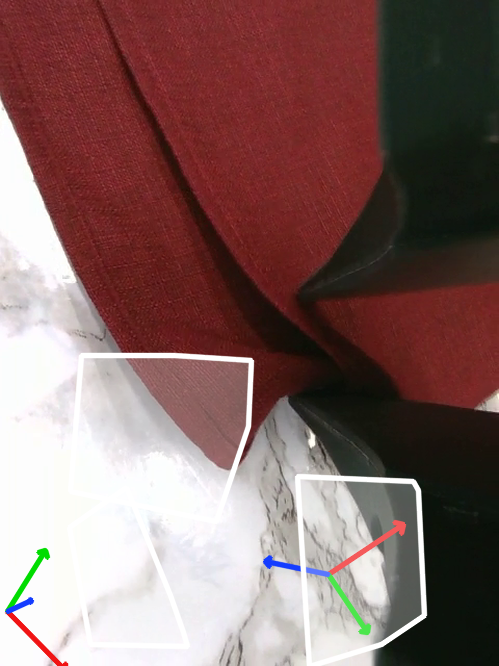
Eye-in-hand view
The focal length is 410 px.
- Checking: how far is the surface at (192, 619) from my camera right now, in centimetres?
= 13.2
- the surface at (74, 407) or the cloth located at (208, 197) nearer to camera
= surface at (74, 407)
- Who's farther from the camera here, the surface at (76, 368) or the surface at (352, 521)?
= surface at (352, 521)
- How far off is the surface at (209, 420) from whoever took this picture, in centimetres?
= 13.6
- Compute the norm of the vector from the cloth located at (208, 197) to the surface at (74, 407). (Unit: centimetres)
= 8.5
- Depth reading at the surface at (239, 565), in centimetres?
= 14.0
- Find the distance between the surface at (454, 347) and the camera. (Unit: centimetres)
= 18.3
